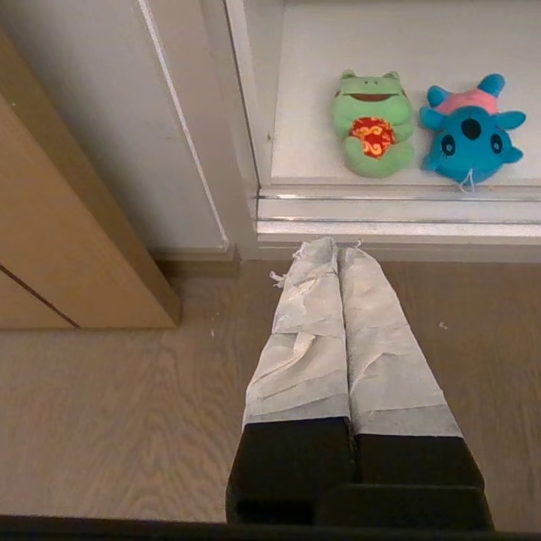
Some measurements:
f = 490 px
Q: If a detector's box for the green frog plush at [371, 104] landed squarely on the blue plush toy at [471, 149], is the box displaced to the left or right of where it belongs?
[A] right [B] left
A: A
Q: Suppose wrapping paper unrolled sideways across the frame reached the green frog plush at [371, 104] first and the blue plush toy at [471, 149] second. Which edge, left or right, did it start at?
[A] right [B] left
A: B
